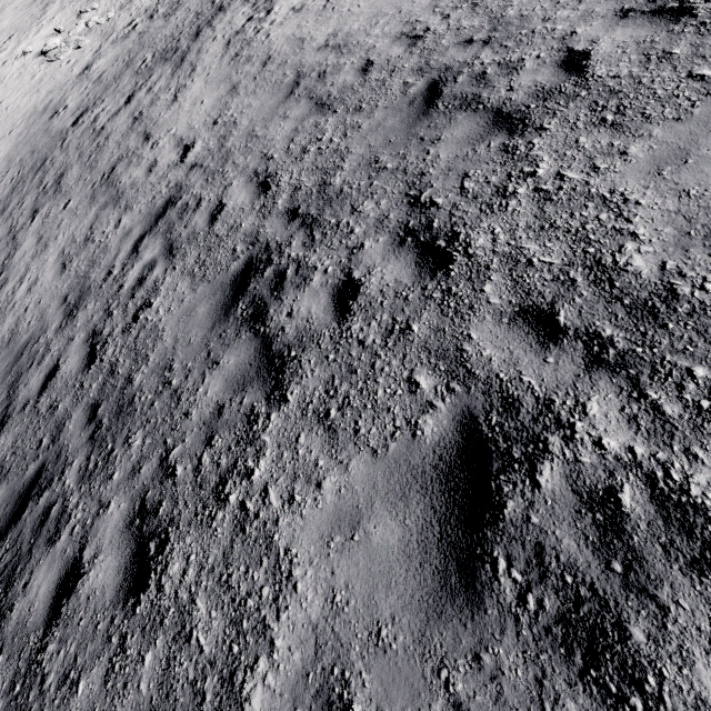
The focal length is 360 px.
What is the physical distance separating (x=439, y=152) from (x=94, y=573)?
20.0 ft

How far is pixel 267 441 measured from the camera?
11.2 feet

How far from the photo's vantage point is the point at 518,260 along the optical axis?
10.5 feet

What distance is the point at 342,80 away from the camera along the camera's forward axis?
7129mm

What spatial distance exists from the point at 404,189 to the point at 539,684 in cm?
467

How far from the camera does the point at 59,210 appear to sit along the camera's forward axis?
10125 millimetres

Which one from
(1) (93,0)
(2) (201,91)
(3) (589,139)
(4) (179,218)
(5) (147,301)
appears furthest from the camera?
(1) (93,0)

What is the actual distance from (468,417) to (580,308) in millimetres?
1214

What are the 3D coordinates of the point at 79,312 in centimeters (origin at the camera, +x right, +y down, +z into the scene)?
(-544, -84, 700)

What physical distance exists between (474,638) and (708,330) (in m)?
2.41

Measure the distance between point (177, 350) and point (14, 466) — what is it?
3195 mm

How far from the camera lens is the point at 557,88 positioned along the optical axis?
427 cm

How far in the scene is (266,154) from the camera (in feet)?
22.6

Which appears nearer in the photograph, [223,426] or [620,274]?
[620,274]

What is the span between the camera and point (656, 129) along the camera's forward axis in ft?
10.9

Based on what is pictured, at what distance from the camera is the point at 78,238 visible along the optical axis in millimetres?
8852

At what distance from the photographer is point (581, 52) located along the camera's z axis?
4.44m

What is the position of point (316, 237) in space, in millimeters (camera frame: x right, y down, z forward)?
(-540, -1619, 4863)

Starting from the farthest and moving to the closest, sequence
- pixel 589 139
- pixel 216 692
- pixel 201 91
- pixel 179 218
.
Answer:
pixel 201 91
pixel 179 218
pixel 589 139
pixel 216 692

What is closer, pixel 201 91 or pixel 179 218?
pixel 179 218

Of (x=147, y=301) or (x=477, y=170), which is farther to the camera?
(x=147, y=301)

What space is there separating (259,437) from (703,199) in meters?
4.24

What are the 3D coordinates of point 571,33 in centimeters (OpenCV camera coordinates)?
(288, -429, 475)
